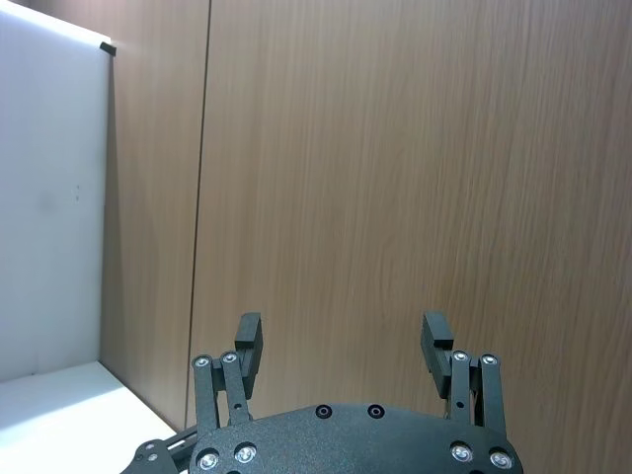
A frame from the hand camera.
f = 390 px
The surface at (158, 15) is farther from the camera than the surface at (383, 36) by 27.1 cm.
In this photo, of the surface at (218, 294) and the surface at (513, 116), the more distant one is the surface at (218, 294).
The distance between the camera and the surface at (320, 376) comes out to 43.7 cm.
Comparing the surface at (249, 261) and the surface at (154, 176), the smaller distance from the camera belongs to the surface at (249, 261).
